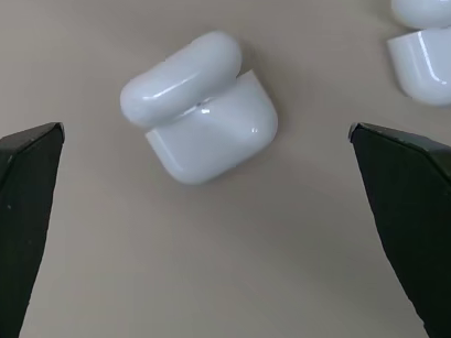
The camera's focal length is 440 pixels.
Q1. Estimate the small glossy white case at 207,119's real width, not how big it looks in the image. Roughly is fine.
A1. Around 2 in

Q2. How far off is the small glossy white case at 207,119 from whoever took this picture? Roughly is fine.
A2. Around 6 in

